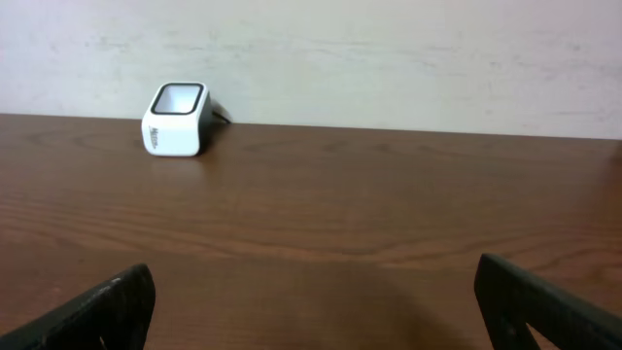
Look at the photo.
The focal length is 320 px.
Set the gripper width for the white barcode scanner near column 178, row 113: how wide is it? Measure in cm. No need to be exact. 11
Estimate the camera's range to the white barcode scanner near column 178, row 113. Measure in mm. 484
